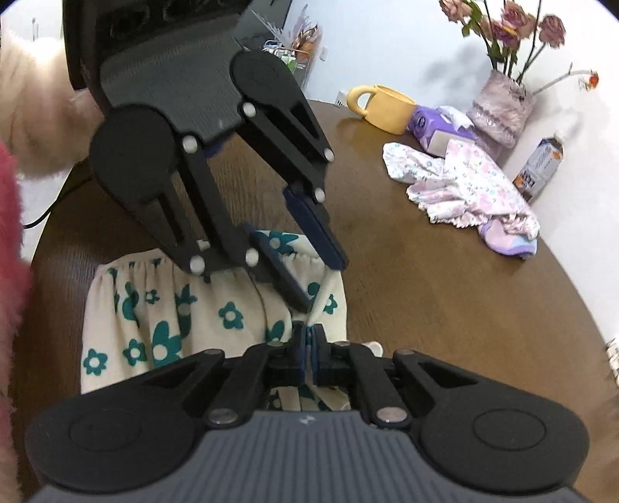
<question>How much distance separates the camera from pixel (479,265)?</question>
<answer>31.0 centimetres</answer>
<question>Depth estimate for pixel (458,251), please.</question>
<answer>31.4 centimetres</answer>
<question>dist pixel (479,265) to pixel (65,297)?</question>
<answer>41.5 centimetres</answer>
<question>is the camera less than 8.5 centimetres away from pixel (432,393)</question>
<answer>yes</answer>
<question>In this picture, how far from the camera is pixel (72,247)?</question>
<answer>17.3 centimetres</answer>
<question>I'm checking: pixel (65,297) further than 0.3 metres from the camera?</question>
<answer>no</answer>
